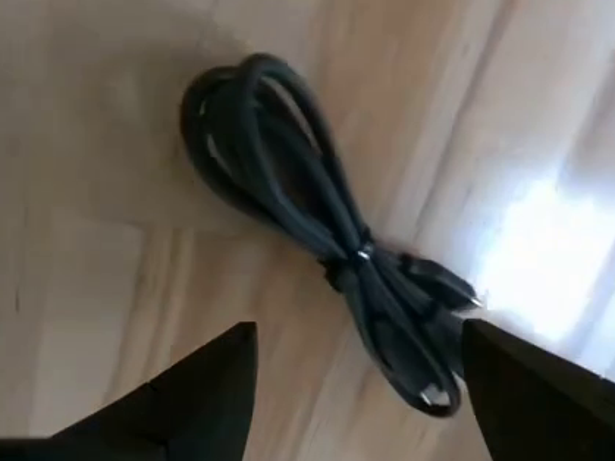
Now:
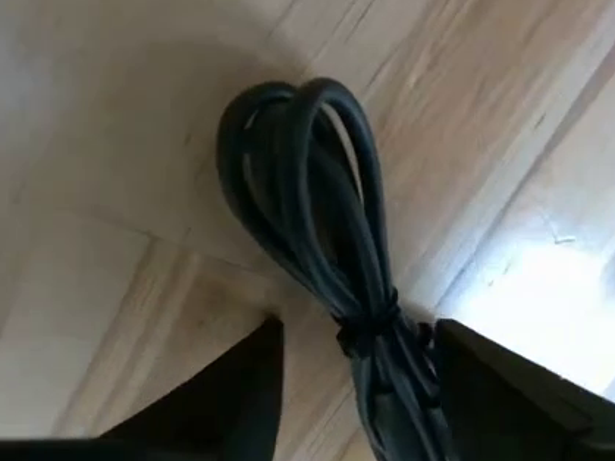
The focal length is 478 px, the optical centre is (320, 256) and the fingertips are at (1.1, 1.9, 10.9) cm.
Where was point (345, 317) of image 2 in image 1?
[328, 260]
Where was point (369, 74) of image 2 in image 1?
[299, 46]
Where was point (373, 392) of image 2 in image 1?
[370, 321]
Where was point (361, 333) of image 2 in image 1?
[345, 270]
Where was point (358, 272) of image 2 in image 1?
[330, 217]
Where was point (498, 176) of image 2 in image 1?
[438, 112]
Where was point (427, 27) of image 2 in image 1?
out of view
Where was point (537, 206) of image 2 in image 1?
[480, 131]
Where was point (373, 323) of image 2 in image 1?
[354, 260]
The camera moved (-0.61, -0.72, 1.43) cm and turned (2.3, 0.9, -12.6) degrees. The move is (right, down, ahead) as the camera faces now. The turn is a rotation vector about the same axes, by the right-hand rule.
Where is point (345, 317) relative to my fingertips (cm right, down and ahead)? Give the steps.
Match in image 1: (328, 260)
Lens distortion: small
Corrected for the turn = (328, 260) rotated by (-2.3, -0.9, 12.6) degrees = (317, 280)
Disparity in y = 280 - 317 = -37 px
Pixels from centre = 280 - 256 = 24 px
Depth = (focal length × move down - pixels from centre × move ahead) / disparity = (478 × (-0.72) - 24 × 1.43) / (-37) = (-344.16 - 34.32) / (-37) = -378.48 / (-37) = 10.2 cm
Right of the camera = (x - centre x) × depth / focal length = (345 - 320) × 10.2 / 478 = 0.5 cm
Down from the camera = (y - centre y) × depth / focal length = (317 - 256) × 10.2 / 478 = 1.3 cm
Offset = (right, down, depth) - fingertips = (0.5, 1.3, 10.2) - (1.1, 1.9, 10.9) = (-0.6, -0.6, -0.7) cm
If I closed now, would that point be between the fingertips? yes
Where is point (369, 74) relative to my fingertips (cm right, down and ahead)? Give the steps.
Match in image 1: (299, 46)
Lens distortion: small
Corrected for the turn = (299, 46) rotated by (-2.3, -0.9, 12.6) degrees = (335, 68)
Disparity in x = 335 - 369 = -34 px
Pixels from centre = 335 - 320 = 15 px
Depth = (focal length × move right - pixels from centre × move ahead) / disparity = (478 × (-0.61) - 15 × 1.43) / (-34) = (-291.58 - 21.45) / (-34) = -313.03 / (-34) = 9.2 cm
Right of the camera = (x - centre x) × depth / focal length = (369 - 320) × 9.2 / 478 = 0.9 cm
Down from the camera = (y - centre y) × depth / focal length = (74 - 256) × 9.2 / 478 = -3.5 cm
Offset = (right, down, depth) - fingertips = (0.9, -3.5, 9.2) - (1.1, 1.9, 10.9) = (-0.2, -5.4, -1.7) cm
If I closed now, would that point be between the fingertips? no
